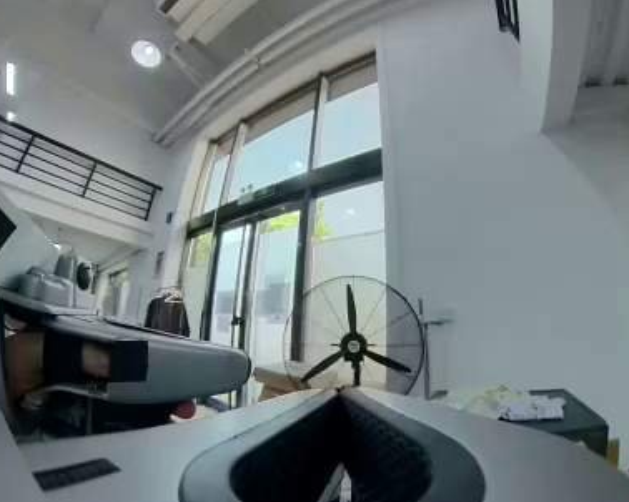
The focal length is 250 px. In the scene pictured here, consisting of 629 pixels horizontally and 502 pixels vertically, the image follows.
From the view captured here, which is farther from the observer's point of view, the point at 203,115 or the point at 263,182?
the point at 203,115

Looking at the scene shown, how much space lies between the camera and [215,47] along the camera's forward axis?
10.508 ft

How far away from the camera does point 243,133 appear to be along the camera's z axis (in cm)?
386.8

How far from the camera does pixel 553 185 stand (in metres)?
1.07

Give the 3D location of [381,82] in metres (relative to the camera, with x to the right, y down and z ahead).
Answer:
(0.589, -1.592, 2.067)

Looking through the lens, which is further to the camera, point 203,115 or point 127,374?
point 203,115

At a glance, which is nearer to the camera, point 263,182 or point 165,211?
point 263,182

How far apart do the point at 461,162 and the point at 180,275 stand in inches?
155.32

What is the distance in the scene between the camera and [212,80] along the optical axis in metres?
3.40

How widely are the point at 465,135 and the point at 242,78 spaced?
3.28 meters

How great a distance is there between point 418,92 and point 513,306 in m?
1.80

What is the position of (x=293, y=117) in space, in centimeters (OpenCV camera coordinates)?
(-31.0, -181.5, 323.3)

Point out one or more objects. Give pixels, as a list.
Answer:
- railed mezzanine [0, 152]

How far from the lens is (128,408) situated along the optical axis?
10.2 cm

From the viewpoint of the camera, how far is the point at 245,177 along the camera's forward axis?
3.44 metres

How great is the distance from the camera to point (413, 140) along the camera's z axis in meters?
1.70

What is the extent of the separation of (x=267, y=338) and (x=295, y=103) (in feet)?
10.13

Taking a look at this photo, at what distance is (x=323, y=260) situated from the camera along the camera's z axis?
2290 mm
